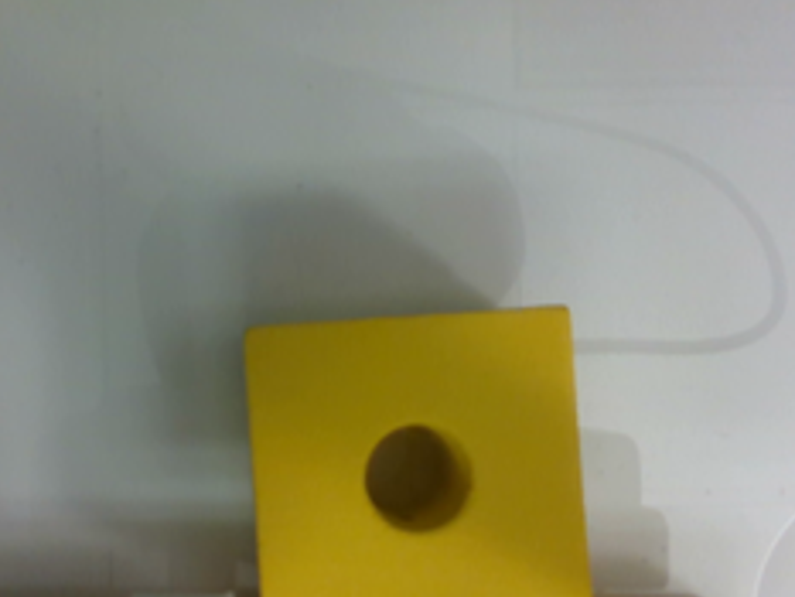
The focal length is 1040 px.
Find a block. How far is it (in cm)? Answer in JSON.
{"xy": [417, 479], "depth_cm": 18.0}
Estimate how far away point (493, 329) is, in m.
0.160
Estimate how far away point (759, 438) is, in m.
0.192
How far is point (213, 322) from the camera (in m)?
0.187
